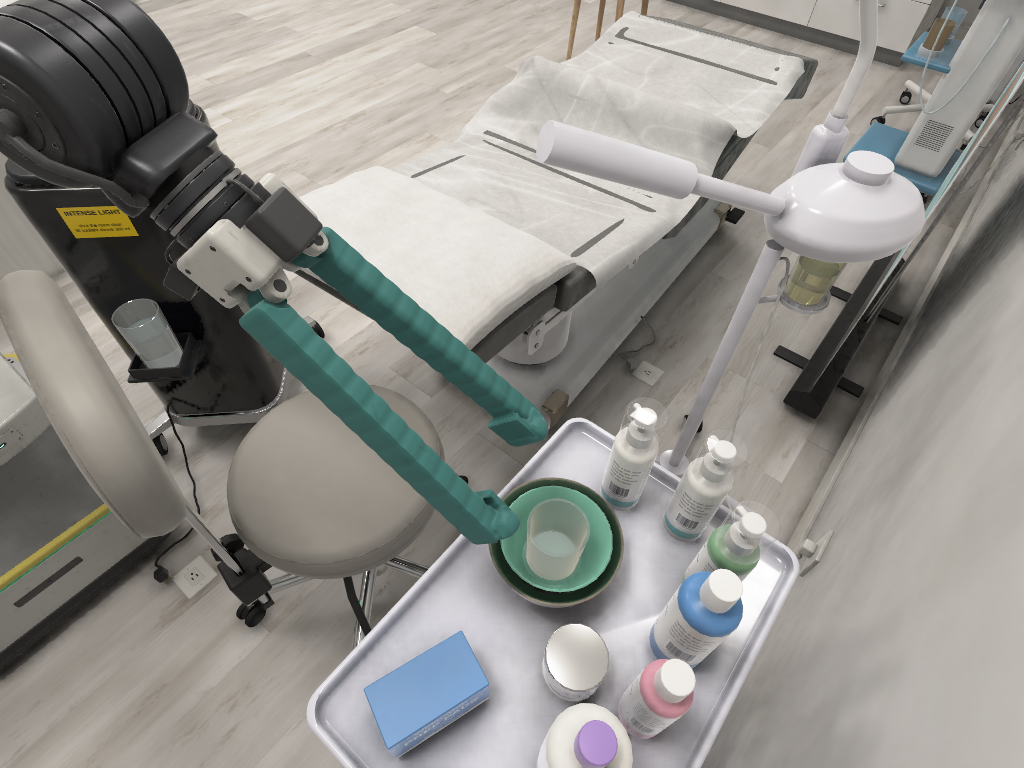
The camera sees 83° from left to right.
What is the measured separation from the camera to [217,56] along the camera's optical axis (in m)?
3.407

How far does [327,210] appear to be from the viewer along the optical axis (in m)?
1.111

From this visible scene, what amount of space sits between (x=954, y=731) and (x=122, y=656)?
1605mm

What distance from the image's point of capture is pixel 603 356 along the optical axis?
6.190 ft

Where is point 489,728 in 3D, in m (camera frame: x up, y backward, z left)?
(-0.330, -0.557, 0.022)

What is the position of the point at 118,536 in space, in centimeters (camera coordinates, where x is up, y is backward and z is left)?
(-36.0, -137.3, 92.8)

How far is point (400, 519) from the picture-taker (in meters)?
0.998

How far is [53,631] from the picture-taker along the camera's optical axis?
139.9 cm

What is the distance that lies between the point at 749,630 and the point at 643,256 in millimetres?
1713

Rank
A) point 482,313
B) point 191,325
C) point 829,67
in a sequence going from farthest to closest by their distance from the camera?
1. point 829,67
2. point 191,325
3. point 482,313

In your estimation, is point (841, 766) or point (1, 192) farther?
point (1, 192)

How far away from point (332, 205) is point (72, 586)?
1071mm

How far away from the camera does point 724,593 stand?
47.4 cm

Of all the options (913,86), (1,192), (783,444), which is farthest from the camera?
(913,86)

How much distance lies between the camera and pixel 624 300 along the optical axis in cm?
201.1

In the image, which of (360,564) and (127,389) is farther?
(127,389)

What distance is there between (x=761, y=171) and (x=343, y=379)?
2886mm

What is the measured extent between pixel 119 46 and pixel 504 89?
1.520 m

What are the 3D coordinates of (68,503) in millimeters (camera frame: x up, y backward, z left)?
(-268, -1306, 995)

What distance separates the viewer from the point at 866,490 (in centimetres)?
115.0

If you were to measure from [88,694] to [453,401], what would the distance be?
1146 mm

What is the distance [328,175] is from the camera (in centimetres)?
265.8

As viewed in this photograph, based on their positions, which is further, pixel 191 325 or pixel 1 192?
pixel 1 192
